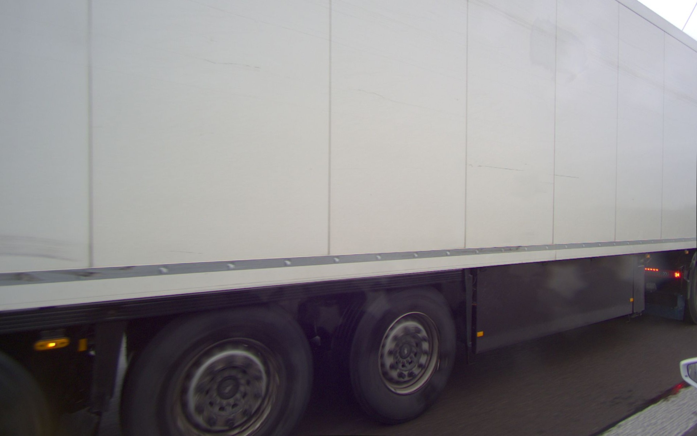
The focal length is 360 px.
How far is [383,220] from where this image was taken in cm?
245

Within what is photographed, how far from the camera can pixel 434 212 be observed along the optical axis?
2681 mm

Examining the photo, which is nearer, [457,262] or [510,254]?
[457,262]

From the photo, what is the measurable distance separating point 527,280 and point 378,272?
1649mm

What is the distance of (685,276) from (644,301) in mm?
1838

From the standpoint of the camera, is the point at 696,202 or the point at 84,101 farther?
the point at 696,202

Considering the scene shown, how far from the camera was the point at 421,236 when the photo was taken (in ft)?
8.74

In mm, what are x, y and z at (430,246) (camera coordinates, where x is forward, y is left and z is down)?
(2686, -596, 190)

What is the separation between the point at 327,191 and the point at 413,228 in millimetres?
737

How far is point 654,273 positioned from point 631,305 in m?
0.96

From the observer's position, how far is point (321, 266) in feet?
6.90

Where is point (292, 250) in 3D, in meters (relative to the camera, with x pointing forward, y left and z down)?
(2.07, 0.34, 0.17)

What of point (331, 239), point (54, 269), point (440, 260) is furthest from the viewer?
point (440, 260)

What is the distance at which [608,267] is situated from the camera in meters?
4.00

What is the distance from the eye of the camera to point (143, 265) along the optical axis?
1.73 meters

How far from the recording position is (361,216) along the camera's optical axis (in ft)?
7.60

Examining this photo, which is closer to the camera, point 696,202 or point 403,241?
point 403,241

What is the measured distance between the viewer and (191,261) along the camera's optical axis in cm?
183

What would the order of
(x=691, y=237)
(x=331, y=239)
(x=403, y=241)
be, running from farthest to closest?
(x=691, y=237) > (x=403, y=241) > (x=331, y=239)

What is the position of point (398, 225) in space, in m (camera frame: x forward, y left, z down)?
(2.46, -0.32, 0.03)

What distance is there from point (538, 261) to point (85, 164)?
11.1 ft

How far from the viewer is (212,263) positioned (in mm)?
1862

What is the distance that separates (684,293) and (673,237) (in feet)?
2.40
